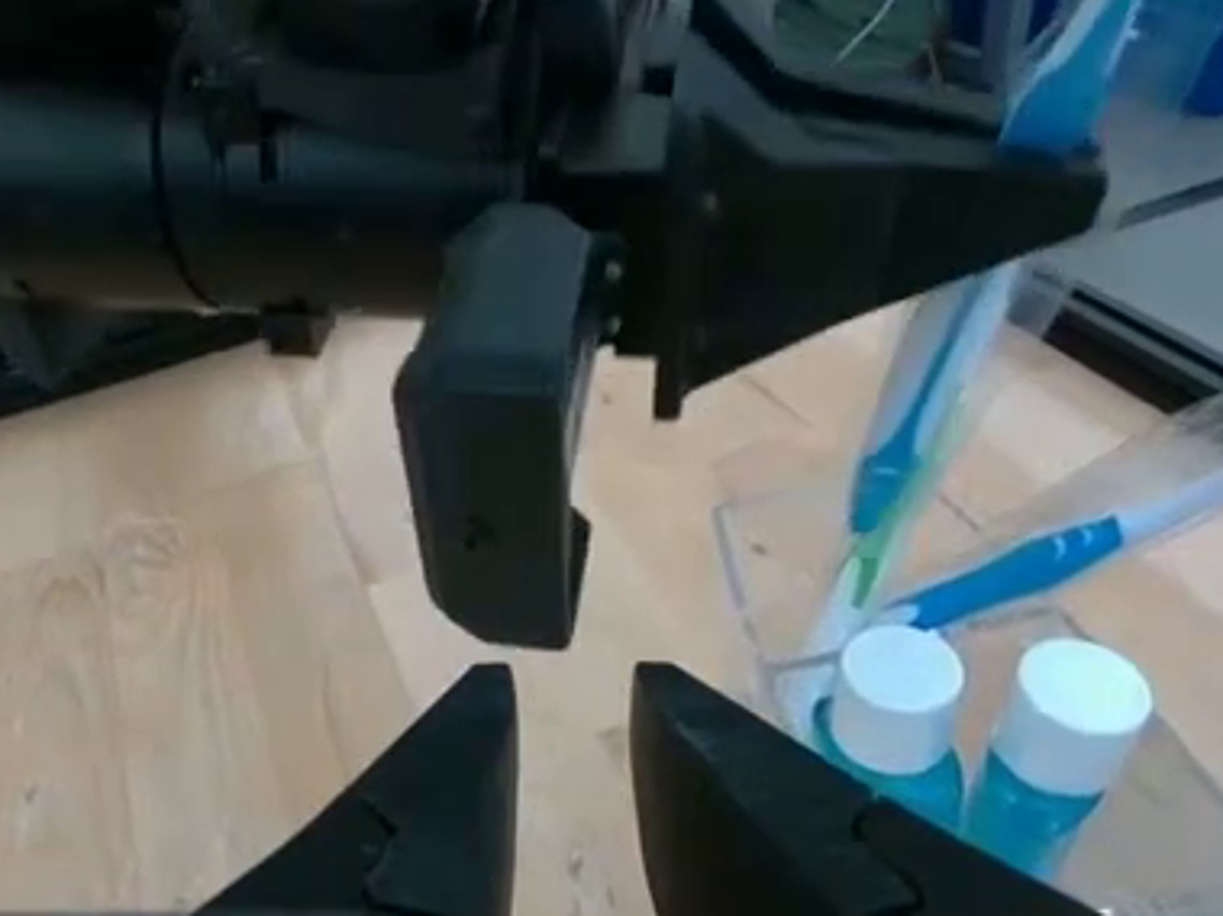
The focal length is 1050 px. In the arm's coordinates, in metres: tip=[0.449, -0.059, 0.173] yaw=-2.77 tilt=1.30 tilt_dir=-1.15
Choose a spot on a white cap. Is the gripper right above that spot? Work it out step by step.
White cap: at (898, 662)
Spot straight below the gripper: below the image
Offset right in the image ≈ 0.060 m
Offset up in the image ≈ 0.070 m
Image right, in the arm's axes = (cos(yaw), sin(yaw)) = (cos(-2.77), sin(-2.77)) = (-0.932, -0.363)
Image up, in the arm's axes = (-sin(yaw), cos(yaw)) = (0.363, -0.932)
Move = offset right × image right + offset up × image up = 0.060 × (-0.932, -0.363) + 0.070 × (0.363, -0.932) = (-0.031, -0.087) m
New position = tip + move = (0.449, -0.059) + (-0.031, -0.087) = (0.418, -0.146) m
Length of the move = √((-0.031)² + (-0.087)²) = 0.092 m
Lined up (within 0.02 m)? 0.092 ≥ 0.02, so no
